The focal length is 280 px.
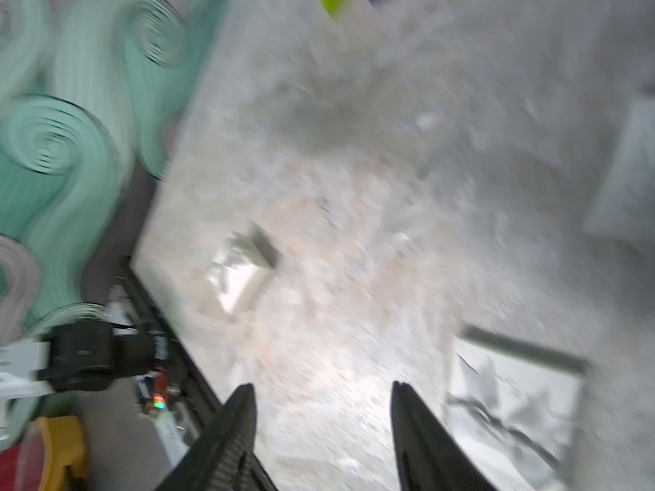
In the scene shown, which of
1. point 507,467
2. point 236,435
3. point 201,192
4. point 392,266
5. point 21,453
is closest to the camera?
point 236,435

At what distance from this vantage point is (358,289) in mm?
277

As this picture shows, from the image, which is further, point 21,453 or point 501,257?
point 21,453

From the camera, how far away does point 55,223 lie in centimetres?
54.3

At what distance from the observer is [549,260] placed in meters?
0.20

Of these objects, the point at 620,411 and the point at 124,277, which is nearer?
the point at 620,411

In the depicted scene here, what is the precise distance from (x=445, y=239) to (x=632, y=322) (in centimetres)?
11.8

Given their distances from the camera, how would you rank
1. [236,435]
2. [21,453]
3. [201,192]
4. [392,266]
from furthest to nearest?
1. [21,453]
2. [201,192]
3. [392,266]
4. [236,435]

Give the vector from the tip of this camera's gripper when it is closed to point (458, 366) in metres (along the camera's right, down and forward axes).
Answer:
(0.104, 0.038, 0.123)

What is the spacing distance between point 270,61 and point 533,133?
38.4 centimetres

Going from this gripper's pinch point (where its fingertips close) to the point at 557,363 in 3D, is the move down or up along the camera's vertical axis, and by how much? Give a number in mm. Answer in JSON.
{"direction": "down", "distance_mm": 24}

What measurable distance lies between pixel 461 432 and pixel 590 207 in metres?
0.17

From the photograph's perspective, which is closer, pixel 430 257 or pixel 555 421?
pixel 555 421

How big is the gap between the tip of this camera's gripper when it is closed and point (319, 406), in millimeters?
208

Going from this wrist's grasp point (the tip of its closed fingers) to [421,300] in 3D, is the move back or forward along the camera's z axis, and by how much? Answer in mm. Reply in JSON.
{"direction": "forward", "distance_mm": 148}

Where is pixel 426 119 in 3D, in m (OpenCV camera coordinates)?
(0.096, -0.114, 0.272)

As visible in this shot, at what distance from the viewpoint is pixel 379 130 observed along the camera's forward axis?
299mm

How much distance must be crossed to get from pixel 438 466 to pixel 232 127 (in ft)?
1.64

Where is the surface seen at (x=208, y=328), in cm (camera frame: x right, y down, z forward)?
(-17.4, 11.4, 39.9)

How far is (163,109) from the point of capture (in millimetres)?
625

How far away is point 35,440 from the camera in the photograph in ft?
1.77

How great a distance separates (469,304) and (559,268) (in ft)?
0.20

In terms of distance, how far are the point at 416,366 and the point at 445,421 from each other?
0.04m

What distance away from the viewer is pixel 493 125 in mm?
238

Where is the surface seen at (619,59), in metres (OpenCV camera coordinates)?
(0.206, -0.122, 0.200)

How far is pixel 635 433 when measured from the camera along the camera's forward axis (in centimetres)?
16.6

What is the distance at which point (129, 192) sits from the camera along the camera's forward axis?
61.9cm
